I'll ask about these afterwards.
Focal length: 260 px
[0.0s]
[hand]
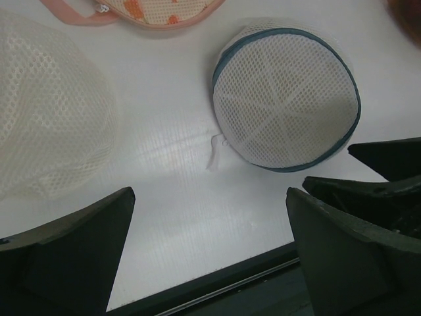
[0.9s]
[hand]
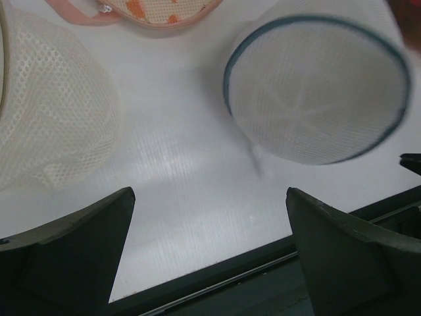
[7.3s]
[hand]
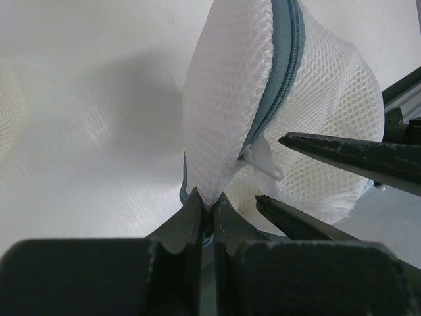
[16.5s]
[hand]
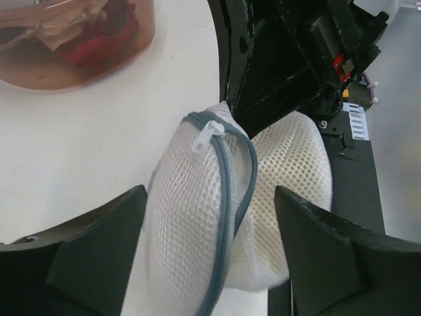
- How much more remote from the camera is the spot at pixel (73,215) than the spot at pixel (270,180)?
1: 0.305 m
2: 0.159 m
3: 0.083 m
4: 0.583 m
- 2
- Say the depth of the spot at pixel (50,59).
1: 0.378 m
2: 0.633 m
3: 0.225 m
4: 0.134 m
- 1
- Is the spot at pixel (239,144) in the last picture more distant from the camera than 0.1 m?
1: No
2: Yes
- 2
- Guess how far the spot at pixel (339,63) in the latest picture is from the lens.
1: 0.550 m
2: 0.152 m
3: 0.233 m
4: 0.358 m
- 2
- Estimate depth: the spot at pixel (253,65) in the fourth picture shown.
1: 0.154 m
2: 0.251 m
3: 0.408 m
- 1
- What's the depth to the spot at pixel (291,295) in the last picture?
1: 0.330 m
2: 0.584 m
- 1
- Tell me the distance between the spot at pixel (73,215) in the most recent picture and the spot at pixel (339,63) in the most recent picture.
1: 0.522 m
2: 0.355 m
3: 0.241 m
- 2
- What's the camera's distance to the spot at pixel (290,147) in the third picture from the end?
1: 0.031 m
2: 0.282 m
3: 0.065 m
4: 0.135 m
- 2
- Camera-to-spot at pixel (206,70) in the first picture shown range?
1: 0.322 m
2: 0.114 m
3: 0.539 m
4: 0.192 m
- 1
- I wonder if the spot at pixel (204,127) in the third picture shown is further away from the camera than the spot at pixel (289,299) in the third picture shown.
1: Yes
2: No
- 1
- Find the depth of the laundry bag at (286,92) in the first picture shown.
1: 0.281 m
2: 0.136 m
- 1
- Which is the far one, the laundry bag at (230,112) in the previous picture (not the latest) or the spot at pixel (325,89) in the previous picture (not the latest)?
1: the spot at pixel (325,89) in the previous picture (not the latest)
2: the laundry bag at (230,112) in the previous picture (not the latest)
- 1
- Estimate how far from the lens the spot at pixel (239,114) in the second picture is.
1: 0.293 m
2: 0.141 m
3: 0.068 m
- 1
